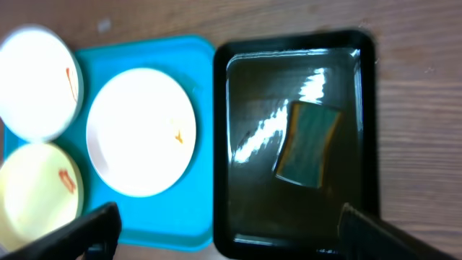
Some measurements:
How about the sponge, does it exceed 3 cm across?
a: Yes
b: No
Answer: a: Yes
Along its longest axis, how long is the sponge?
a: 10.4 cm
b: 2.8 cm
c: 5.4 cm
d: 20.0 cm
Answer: a: 10.4 cm
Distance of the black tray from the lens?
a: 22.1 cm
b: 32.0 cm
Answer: b: 32.0 cm
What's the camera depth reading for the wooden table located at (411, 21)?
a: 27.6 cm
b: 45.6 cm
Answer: a: 27.6 cm
